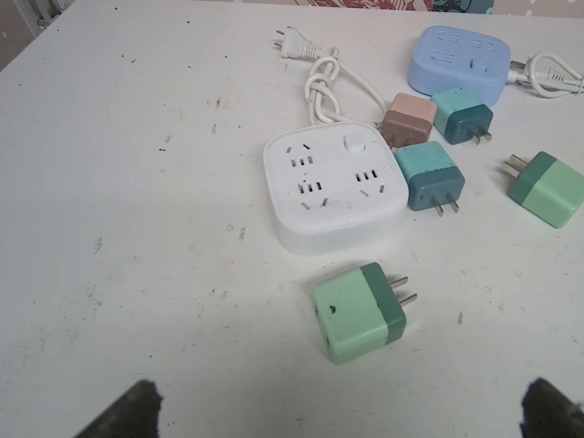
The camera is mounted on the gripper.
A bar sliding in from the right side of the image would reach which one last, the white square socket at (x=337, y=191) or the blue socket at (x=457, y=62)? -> the white square socket
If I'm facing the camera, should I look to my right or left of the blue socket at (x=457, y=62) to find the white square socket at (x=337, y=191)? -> right
